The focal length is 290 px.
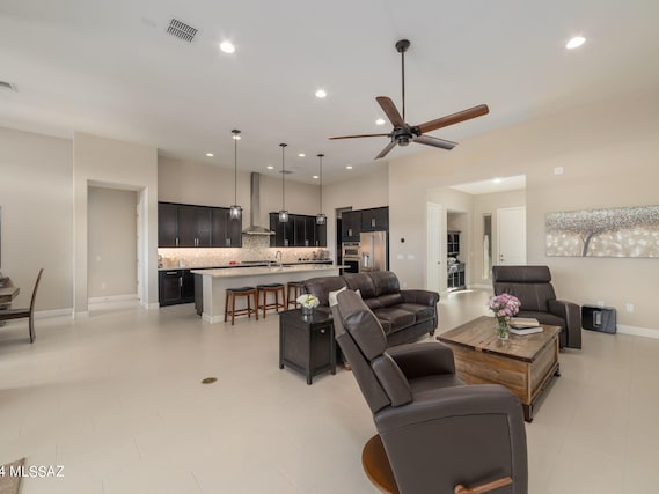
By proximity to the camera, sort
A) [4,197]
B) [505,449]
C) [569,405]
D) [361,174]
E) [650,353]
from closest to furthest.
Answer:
[505,449], [569,405], [650,353], [4,197], [361,174]

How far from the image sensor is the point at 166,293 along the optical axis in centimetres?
680

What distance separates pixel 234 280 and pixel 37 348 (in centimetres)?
279

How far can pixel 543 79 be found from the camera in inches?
150

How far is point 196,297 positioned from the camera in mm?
5998

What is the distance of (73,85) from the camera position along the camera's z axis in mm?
3969

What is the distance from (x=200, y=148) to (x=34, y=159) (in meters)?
2.98

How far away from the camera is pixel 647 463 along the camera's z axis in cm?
182

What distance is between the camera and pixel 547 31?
2.95m

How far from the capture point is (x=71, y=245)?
6052mm

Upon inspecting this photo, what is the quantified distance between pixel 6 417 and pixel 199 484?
79.7 inches

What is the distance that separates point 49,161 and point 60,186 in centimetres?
51

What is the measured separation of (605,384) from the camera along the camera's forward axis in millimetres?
2828

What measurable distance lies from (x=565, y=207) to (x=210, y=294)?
6.41 m

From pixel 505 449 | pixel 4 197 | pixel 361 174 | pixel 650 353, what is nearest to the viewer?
pixel 505 449

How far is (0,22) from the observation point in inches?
114

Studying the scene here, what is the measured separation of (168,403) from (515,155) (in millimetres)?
6437

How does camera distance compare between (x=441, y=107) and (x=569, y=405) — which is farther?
(x=441, y=107)

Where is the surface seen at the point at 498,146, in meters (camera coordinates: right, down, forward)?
(3.28, -1.95, 5.60)

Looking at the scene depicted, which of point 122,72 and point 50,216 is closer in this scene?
point 122,72

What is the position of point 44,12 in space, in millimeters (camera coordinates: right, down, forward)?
(-2647, -2187, 2754)

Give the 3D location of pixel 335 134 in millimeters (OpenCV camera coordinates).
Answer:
(119, -2203, 5721)

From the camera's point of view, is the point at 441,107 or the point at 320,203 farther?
the point at 320,203
